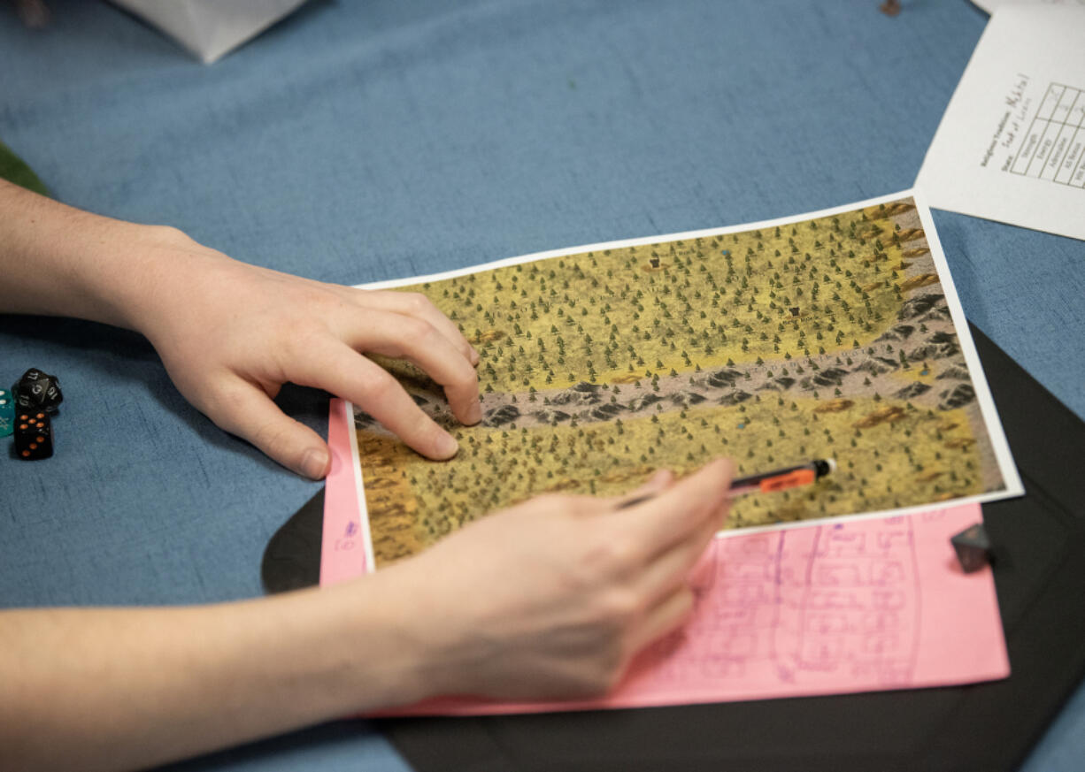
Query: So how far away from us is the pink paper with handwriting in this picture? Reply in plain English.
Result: Relative to the camera, the pink paper with handwriting sits at a depth of 18.2 inches.
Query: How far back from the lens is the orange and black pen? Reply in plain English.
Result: The orange and black pen is at a depth of 18.3 inches.
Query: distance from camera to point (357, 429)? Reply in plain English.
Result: The distance from the camera to point (357, 429) comes out to 21.0 inches.
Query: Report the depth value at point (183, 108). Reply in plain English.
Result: From the viewpoint of this photo, point (183, 108) is 26.4 inches away.
